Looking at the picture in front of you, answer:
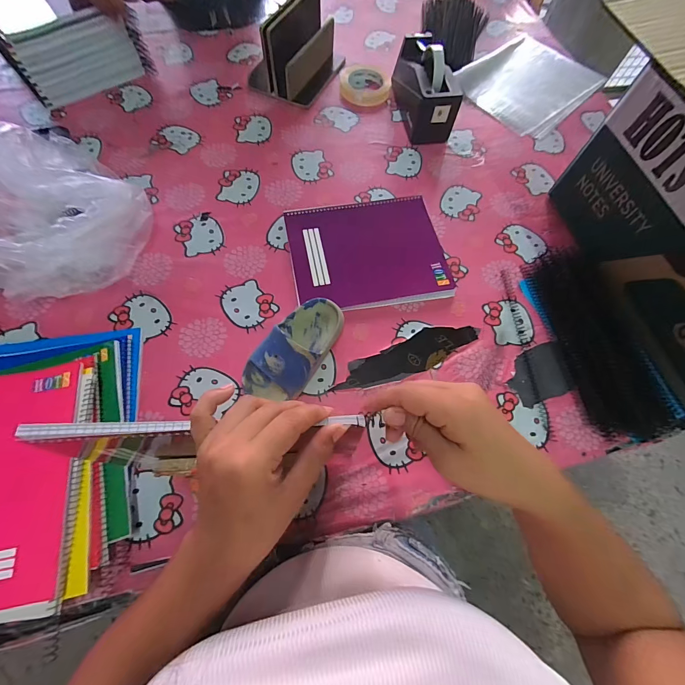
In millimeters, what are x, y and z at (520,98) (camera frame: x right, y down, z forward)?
(400, -548, 751)

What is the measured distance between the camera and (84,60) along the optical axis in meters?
0.660

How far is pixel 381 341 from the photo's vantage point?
502mm

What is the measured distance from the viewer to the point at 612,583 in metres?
0.250

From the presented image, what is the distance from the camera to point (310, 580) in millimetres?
272

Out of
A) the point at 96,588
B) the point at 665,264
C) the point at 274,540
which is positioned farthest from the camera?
the point at 665,264

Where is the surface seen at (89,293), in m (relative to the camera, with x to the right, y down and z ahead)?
(-0.372, -0.072, 0.490)

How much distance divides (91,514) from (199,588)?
26.0 centimetres

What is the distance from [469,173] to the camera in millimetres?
654

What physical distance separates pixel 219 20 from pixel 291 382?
952 millimetres

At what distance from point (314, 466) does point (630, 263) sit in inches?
22.14

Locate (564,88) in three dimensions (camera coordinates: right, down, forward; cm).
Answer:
(52.2, -59.7, 78.3)

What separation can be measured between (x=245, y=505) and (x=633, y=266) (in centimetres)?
61.2

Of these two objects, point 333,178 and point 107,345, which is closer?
point 107,345

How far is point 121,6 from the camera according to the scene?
0.601m

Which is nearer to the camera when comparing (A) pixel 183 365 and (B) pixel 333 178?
(A) pixel 183 365

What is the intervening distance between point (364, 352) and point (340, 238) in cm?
20.4

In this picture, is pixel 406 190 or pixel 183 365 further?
pixel 406 190

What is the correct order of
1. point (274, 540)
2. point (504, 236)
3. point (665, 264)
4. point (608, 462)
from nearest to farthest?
point (274, 540) < point (665, 264) < point (504, 236) < point (608, 462)

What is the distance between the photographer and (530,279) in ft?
1.821

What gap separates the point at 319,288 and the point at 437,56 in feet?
1.566

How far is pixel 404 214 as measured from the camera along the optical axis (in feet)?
1.919

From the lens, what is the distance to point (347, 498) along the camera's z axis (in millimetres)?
418
